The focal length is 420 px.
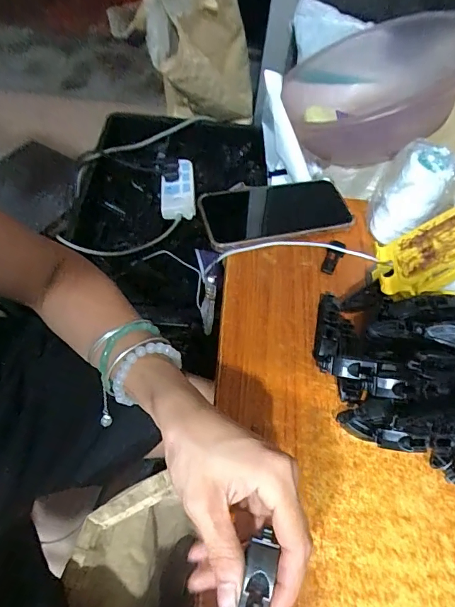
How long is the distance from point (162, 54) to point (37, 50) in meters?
1.231

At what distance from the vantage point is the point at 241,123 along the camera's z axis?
3.727 ft

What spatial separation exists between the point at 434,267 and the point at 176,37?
0.814 m

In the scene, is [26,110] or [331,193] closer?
[331,193]

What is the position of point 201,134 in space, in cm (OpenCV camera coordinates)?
(-6.8, -43.6, 108.2)

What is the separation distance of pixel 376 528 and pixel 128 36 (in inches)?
41.21

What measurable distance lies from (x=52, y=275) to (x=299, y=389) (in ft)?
0.769

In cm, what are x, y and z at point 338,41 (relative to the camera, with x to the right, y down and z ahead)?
(24.8, -58.8, 94.1)

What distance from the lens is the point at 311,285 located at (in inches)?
17.31

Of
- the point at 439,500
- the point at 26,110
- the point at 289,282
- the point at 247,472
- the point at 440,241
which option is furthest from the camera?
the point at 26,110

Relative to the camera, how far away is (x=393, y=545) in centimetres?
31.0

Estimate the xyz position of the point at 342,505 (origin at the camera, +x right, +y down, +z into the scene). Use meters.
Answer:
(0.088, 0.155, 0.322)

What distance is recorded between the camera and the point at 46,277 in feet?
1.172

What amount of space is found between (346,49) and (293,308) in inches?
31.15

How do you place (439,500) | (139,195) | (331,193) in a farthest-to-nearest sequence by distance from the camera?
(139,195) > (331,193) > (439,500)

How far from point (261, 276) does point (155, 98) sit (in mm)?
1452

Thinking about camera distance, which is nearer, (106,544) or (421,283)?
(421,283)

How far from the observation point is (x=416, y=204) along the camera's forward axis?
0.427 m

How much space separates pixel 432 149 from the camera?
1.309ft

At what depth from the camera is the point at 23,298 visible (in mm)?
377

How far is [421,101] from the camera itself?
677 millimetres

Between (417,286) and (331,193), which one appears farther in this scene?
(331,193)

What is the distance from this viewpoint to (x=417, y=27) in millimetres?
846
